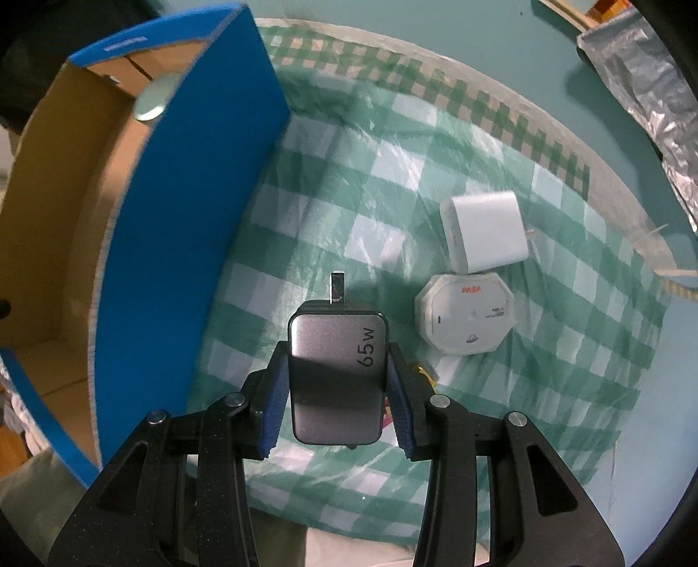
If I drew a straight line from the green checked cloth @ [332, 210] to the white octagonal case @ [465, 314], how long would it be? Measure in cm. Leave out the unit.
11.0
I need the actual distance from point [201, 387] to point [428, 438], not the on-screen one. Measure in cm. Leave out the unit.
18.4
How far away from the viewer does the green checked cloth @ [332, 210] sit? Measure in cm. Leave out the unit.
17.6
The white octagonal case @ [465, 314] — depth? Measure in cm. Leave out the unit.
15.3
